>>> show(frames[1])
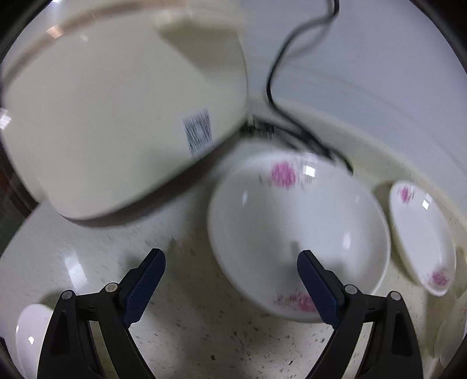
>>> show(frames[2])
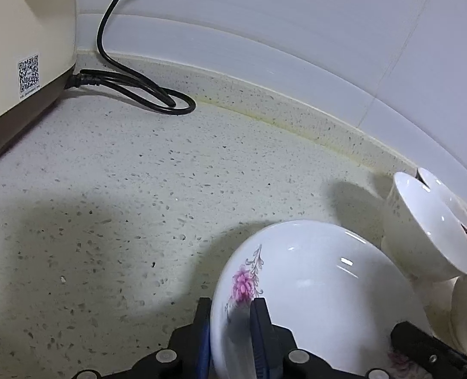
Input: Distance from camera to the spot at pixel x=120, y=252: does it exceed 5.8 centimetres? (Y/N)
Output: Y
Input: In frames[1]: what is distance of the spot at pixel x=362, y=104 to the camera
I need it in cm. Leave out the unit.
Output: 16.3
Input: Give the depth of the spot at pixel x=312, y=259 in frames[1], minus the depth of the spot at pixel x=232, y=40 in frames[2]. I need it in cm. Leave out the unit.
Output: -19.0
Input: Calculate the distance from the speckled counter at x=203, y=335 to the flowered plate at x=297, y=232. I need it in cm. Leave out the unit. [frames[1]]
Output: 10.4
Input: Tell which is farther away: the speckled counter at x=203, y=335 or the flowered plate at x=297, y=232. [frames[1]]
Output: flowered plate
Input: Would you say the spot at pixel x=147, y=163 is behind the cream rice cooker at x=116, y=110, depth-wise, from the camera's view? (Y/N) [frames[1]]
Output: Y
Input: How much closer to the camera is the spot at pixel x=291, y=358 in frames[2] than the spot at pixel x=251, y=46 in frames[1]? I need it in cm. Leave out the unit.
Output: 13.4
